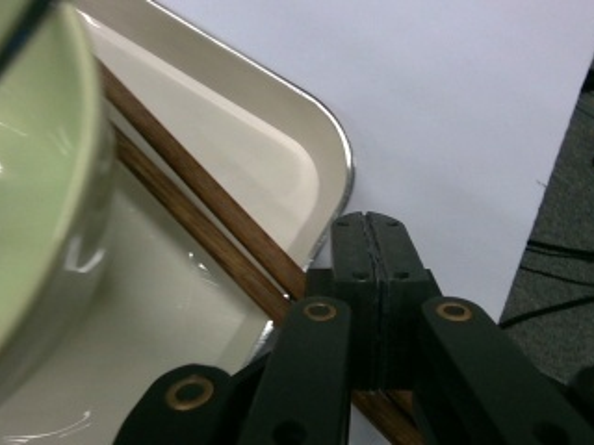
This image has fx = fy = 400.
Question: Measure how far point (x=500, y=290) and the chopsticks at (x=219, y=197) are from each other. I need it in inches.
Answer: around 4.0 inches

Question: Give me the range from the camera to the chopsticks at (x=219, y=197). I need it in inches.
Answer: around 4.3 inches

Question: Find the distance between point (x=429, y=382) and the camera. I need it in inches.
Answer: around 2.7 inches

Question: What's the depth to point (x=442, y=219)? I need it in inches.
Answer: around 5.6 inches

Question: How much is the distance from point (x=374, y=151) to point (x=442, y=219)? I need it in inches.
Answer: around 1.4 inches

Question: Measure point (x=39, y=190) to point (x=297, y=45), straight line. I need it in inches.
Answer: around 4.1 inches

